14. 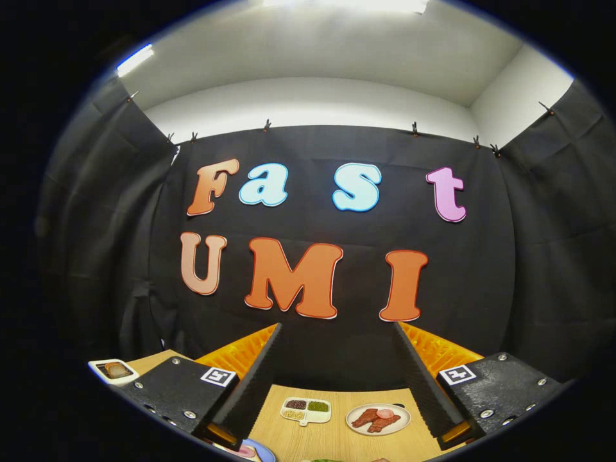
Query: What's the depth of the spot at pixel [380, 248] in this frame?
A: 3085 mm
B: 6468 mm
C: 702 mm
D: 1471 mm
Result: C
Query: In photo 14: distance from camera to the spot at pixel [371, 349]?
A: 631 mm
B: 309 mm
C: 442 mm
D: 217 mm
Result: A
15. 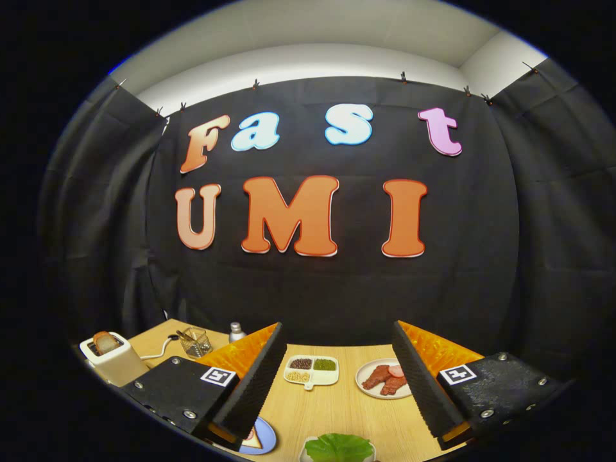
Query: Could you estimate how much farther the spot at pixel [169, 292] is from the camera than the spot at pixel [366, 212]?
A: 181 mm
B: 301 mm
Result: B
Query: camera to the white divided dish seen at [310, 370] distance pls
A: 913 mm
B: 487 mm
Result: B
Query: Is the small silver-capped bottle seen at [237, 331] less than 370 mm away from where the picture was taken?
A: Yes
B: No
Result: B
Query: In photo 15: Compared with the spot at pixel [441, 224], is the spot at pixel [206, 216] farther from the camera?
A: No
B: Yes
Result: B
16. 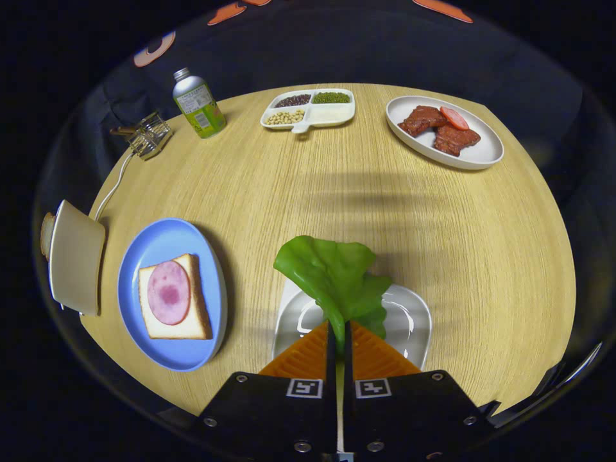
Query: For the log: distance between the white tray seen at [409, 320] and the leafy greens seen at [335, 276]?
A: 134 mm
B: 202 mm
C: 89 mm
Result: C
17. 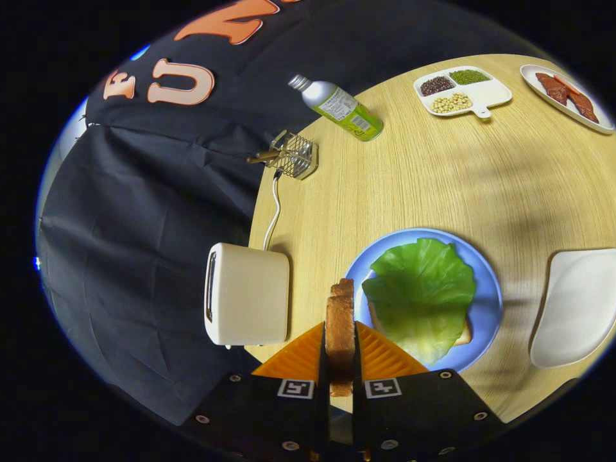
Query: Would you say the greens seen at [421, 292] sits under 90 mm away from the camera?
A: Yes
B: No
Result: B
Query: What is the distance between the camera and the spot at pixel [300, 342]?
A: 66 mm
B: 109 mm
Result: B
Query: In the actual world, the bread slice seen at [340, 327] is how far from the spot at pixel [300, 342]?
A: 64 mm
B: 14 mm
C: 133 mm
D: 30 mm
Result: D
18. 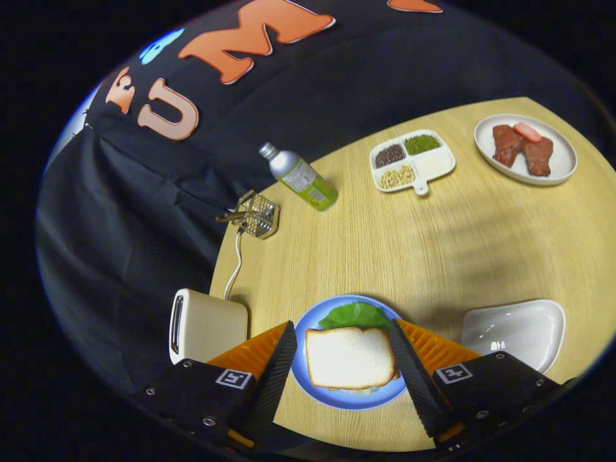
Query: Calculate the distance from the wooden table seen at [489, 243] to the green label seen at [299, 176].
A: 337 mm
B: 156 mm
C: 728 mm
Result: A
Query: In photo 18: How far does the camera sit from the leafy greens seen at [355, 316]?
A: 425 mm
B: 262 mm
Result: B
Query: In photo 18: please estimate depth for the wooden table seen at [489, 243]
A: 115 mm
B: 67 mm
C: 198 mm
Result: C
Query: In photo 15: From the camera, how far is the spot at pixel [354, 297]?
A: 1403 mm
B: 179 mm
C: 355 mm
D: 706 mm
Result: D
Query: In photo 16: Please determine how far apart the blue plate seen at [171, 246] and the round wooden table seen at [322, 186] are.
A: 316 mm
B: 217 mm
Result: B
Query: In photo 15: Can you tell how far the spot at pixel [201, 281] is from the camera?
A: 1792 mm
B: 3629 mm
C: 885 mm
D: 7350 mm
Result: C
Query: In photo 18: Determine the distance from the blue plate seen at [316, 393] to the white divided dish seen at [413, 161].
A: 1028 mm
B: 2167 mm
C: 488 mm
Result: C
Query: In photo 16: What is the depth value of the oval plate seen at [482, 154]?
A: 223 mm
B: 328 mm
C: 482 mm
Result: A
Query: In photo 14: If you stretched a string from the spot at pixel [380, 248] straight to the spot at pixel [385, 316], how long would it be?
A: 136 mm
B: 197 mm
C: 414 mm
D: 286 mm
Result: D
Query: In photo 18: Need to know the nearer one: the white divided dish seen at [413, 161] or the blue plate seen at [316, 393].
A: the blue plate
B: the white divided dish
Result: A
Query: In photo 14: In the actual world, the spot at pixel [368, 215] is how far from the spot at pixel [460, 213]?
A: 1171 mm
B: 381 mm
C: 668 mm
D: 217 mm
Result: B
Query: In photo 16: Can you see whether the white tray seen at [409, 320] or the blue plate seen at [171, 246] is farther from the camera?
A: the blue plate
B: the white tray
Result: A
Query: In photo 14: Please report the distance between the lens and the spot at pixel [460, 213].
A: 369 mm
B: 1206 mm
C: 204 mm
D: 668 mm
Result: D
